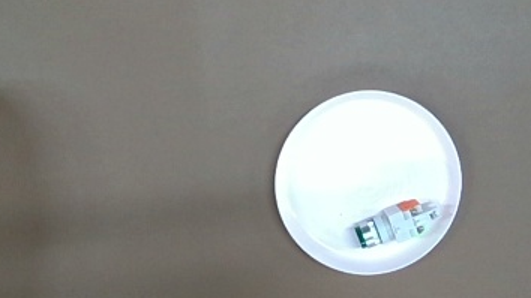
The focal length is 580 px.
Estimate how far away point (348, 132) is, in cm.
58.7
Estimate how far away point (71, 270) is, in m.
0.617
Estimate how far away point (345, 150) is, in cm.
58.9
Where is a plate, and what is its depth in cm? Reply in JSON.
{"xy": [369, 151], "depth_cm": 58.9}
